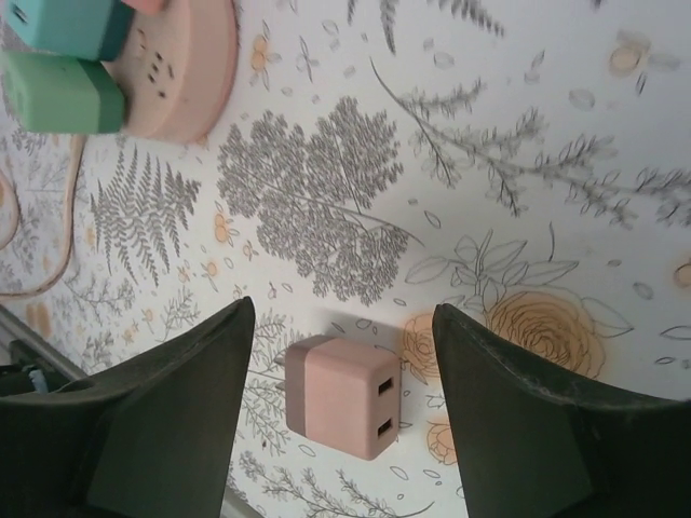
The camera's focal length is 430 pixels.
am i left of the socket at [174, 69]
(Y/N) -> N
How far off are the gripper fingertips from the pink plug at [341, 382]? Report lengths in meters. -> ~0.04m
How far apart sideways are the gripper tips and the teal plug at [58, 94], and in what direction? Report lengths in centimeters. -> Left by 14cm
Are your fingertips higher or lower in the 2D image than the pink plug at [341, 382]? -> Higher
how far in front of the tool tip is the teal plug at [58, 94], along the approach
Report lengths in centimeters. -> ~12cm
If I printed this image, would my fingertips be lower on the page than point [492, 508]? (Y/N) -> N
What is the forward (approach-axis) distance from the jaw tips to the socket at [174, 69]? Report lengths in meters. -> ~0.13m
